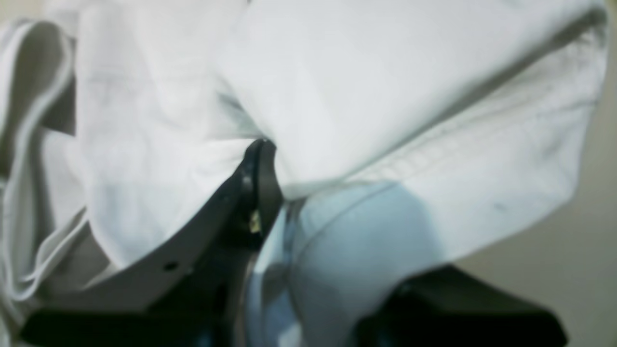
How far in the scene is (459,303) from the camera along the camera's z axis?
46 millimetres

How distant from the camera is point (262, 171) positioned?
0.090 m

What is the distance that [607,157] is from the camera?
9.3 centimetres

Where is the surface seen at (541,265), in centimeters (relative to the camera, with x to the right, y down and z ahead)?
(9.0, 3.5, 10.1)

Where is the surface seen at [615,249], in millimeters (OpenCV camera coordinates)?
(115, 28, 97)

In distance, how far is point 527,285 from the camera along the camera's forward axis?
0.333ft

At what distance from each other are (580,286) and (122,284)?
15.0 cm

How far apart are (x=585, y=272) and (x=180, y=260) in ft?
0.464

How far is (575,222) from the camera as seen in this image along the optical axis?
0.099m

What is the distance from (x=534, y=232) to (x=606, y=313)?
1.70 inches

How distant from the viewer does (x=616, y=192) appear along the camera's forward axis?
0.094m

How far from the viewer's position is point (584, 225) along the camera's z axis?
9.8 cm

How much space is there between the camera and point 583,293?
100 mm

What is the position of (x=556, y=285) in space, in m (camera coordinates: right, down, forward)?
(0.096, 0.043, 0.100)

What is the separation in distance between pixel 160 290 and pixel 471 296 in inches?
2.26

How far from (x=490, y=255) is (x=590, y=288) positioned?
4.0 cm

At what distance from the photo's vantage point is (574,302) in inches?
3.94
